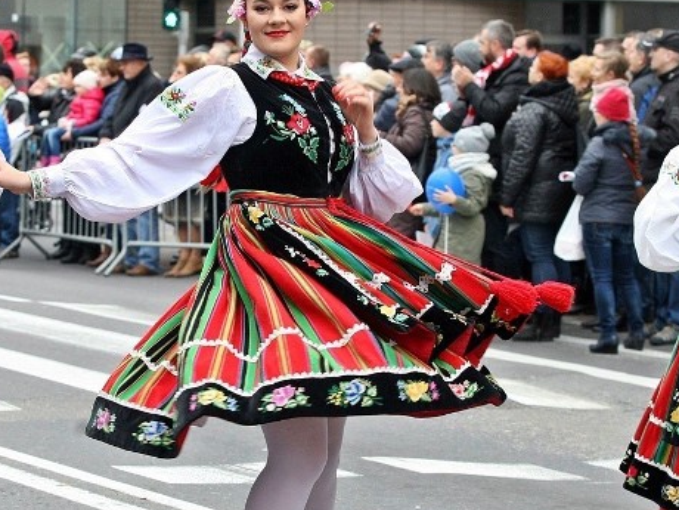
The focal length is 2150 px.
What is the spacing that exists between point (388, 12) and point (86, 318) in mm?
21168

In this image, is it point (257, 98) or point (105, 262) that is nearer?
point (257, 98)

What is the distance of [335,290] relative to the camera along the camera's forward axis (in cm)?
557

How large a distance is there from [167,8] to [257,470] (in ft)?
59.8

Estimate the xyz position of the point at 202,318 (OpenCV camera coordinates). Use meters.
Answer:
(-0.35, 0.16, 5.57)

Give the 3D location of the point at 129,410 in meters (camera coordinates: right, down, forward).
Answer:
(-0.54, 0.40, 5.50)

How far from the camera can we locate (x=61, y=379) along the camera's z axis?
11.7 meters

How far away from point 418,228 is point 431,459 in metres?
5.39

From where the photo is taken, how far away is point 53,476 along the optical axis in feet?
28.4

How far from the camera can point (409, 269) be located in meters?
5.70

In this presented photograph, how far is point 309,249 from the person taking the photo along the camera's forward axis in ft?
18.3

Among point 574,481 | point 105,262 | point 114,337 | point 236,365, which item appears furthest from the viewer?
point 105,262

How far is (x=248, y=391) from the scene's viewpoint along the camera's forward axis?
5.33 metres

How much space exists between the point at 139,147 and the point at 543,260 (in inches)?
334

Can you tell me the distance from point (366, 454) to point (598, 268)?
419cm

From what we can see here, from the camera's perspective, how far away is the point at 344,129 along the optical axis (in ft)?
19.2

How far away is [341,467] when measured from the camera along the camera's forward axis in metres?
9.23

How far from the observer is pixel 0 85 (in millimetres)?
20051

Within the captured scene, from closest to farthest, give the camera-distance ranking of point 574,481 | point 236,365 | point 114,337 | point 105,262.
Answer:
point 236,365, point 574,481, point 114,337, point 105,262

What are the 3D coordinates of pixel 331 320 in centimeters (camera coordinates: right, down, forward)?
(-2, 17, 550)

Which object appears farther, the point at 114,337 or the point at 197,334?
the point at 114,337

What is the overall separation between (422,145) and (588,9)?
22360 mm

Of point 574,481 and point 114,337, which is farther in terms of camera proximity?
point 114,337
